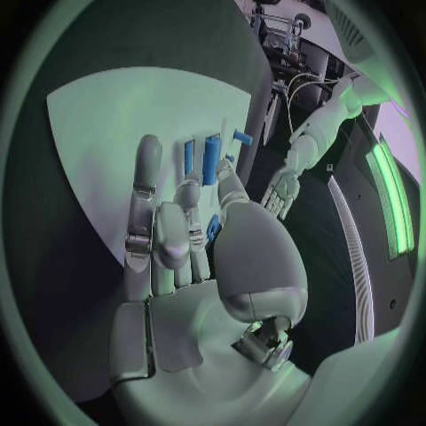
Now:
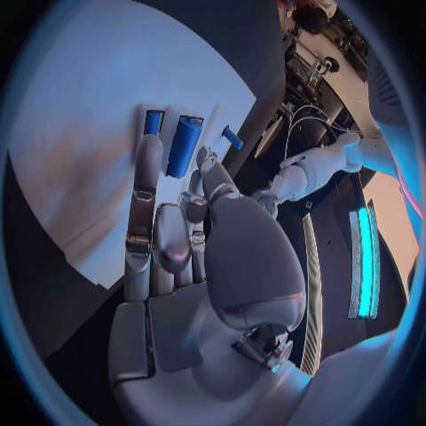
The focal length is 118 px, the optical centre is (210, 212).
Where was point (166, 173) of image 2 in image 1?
[202, 184]
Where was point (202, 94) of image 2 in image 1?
[213, 115]
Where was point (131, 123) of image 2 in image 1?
[173, 156]
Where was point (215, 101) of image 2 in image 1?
[222, 115]
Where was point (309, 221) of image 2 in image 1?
[334, 183]
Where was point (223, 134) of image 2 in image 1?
[234, 137]
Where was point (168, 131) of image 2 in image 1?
[199, 153]
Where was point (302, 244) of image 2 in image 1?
[332, 209]
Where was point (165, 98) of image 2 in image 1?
[190, 129]
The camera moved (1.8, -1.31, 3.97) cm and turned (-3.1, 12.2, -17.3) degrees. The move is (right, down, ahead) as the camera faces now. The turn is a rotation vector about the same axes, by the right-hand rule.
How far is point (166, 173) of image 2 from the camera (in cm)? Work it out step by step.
Same point in image 1: (202, 184)
Lens distortion: too large to triangulate
Depth by eye: about 14.2 cm
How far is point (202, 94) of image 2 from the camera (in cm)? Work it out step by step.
Same point in image 1: (213, 115)
Lens distortion: too large to triangulate
Depth by eye: about 12.1 cm
